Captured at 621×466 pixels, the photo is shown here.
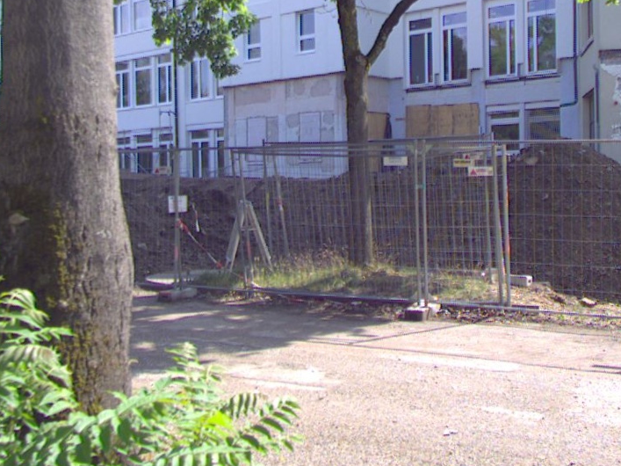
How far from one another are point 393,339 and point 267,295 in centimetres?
304

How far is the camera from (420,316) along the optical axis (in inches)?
395

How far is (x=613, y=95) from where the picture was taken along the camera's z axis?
26.9 meters

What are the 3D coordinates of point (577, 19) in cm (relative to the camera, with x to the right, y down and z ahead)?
(981, -758, 3246)

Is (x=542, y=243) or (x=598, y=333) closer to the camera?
(x=598, y=333)

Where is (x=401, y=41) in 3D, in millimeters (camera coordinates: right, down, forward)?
(3894, -7921, 37494)

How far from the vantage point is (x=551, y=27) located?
4097cm

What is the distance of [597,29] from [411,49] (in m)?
12.8

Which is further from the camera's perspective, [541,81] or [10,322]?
[541,81]

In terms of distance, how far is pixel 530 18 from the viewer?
3417cm

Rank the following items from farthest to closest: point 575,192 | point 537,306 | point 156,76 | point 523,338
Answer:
1. point 156,76
2. point 575,192
3. point 537,306
4. point 523,338

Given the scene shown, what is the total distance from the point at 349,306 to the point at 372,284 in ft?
2.34

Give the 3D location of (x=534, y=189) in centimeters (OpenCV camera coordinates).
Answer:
(350, -66, 1384)

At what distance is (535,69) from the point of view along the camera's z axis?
34080mm

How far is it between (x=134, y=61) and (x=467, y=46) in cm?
2147

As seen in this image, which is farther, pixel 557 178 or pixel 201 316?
pixel 557 178

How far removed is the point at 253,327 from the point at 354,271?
270 centimetres

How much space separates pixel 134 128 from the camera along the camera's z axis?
49069 millimetres

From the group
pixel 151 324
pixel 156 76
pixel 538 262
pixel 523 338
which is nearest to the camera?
pixel 523 338

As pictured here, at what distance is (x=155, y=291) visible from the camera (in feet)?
37.8

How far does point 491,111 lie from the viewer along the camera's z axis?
42876mm

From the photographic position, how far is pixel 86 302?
10957mm

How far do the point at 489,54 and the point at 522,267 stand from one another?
24332 mm
